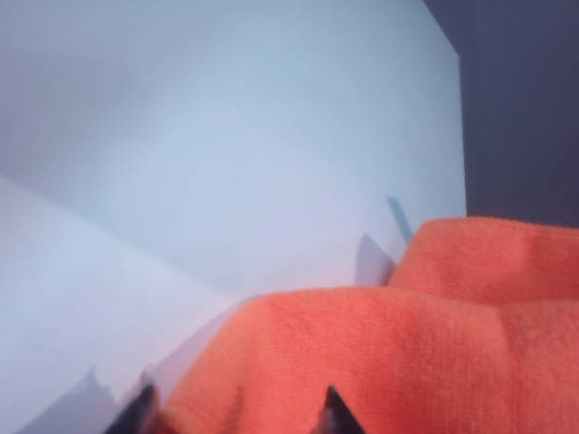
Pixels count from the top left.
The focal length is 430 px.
Looking at this frame, should the TCP go left to align with the cloth at (398, 363)?
No

how far in front of the tool tip is the cloth at (398, 363), along the approach
Roughly is fine.
48 millimeters

